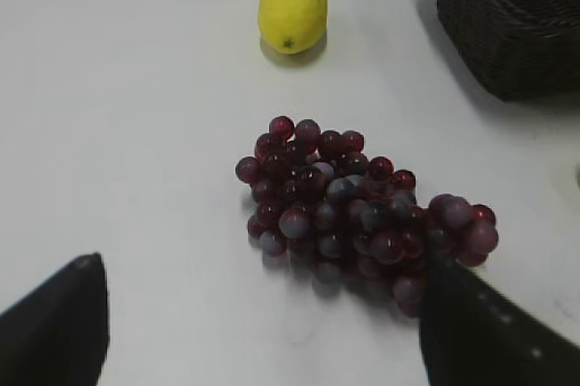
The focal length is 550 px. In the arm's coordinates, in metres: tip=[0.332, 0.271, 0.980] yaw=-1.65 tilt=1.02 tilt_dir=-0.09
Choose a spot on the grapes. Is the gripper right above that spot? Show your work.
Grapes: pixel (364, 221)
Spot straight below the gripper: below the picture
Error right in the picture ~ 0.066 m
Error up in the picture ~ 0.118 m
Picture right, in the arm's axes = (cos(yaw), sin(yaw)) = (cos(-1.65), sin(-1.65)) = (-0.079, -0.997)
Picture up, in the arm's axes = (-sin(yaw), cos(yaw)) = (0.997, -0.079)
Move = error right * picture right + error up * picture up = 0.066 * (-0.079, -0.997) + 0.118 * (0.997, -0.079) = (0.112, -0.075) m
Target = tip + move = (0.332, 0.271) + (0.112, -0.075) = (0.444, 0.196) m
Length of the move = sqrt(0.112**2 + (-0.075)**2) = 0.135 m
Lined up (within 0.02 m)? 0.135 >= 0.02, so no
